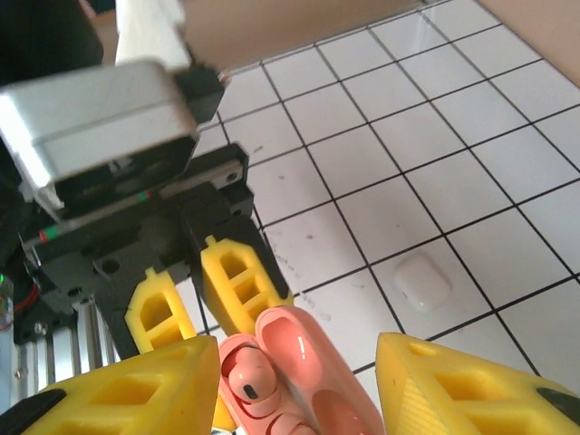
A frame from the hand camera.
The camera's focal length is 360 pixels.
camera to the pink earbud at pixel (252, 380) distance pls 11.5 cm
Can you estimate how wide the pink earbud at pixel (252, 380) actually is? 1.5 cm
